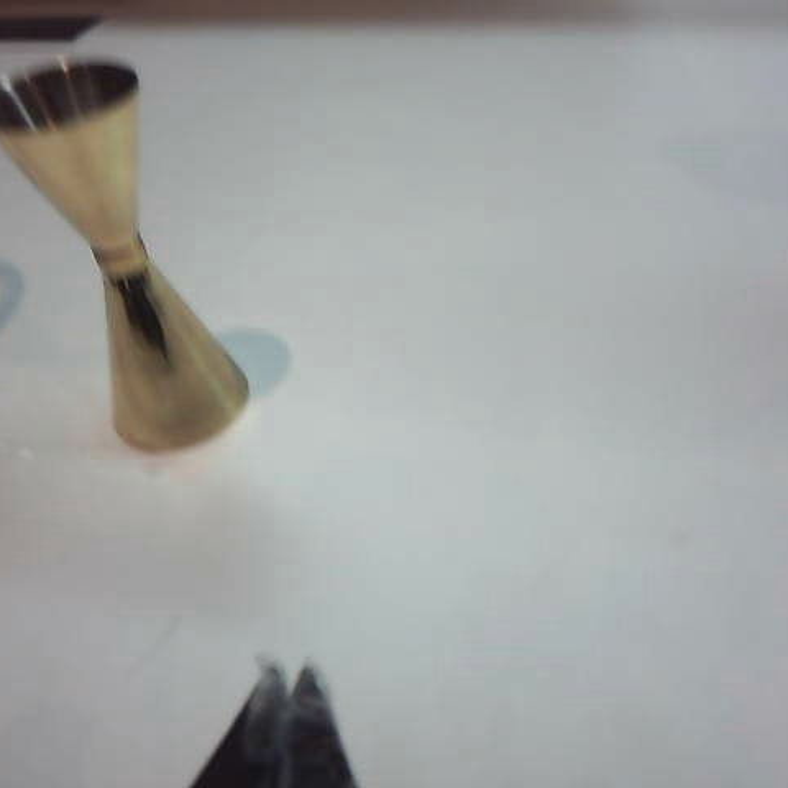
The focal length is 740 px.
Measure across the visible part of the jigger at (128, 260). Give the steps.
True span ≈ 12.9 cm
Edges: (42, 67), (208, 436)
Apparent span = √((208 − 42)² + (436 − 67)²) = 405 px
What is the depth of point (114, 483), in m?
0.263
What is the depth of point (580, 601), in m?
0.214
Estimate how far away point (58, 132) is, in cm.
18.6
